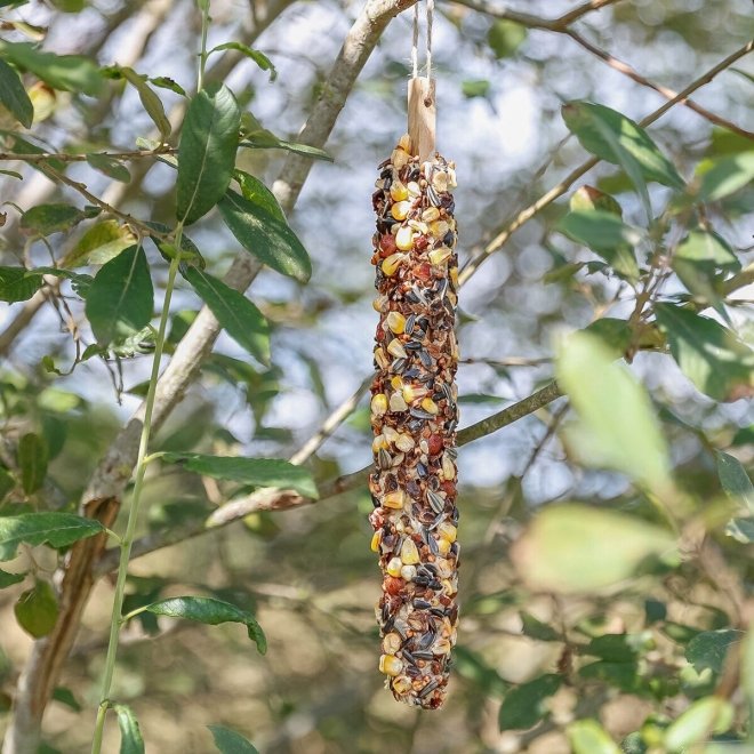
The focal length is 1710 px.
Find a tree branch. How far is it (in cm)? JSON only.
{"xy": [323, 489], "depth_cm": 89.1}
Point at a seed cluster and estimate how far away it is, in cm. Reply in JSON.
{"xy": [415, 423], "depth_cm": 74.7}
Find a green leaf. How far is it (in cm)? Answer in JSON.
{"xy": [585, 547], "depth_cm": 48.3}
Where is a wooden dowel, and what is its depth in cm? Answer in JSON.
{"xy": [422, 117], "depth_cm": 76.0}
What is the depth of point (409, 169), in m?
0.76
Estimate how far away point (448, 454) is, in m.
0.76
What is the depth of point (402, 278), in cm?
75.4
